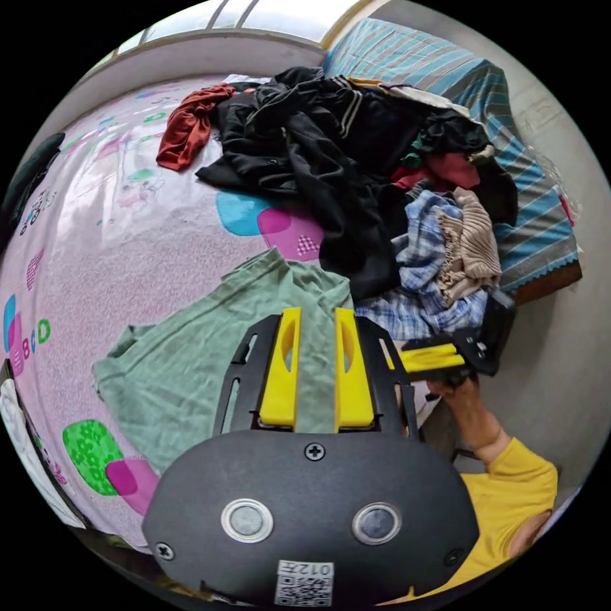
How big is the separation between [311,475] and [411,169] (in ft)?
2.341

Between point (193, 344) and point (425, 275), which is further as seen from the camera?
point (425, 275)

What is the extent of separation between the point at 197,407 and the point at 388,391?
0.703 ft

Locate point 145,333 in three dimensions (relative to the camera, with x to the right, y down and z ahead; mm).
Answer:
(-213, 34, 186)

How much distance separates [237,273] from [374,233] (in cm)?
27.3

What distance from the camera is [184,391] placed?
6.91 inches

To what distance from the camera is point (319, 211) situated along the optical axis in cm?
31.4

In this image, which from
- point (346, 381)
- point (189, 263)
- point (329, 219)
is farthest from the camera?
point (329, 219)

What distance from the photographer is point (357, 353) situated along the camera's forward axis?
0.087m

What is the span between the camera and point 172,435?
0.151 metres

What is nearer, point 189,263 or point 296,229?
point 189,263

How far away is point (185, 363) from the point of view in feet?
0.628

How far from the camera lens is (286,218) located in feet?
1.101

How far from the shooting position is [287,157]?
1.048 ft

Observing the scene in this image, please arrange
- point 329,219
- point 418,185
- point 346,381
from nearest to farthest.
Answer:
point 346,381
point 329,219
point 418,185

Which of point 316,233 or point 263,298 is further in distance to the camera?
point 316,233

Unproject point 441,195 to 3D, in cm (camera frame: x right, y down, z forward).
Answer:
(39.9, -32.9, 39.3)

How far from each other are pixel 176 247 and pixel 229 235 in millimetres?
89

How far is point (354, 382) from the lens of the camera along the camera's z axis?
0.241 feet

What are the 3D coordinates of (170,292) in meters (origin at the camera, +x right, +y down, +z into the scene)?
(-0.192, -0.020, 0.219)

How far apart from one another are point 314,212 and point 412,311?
12.16 inches

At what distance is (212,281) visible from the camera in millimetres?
248
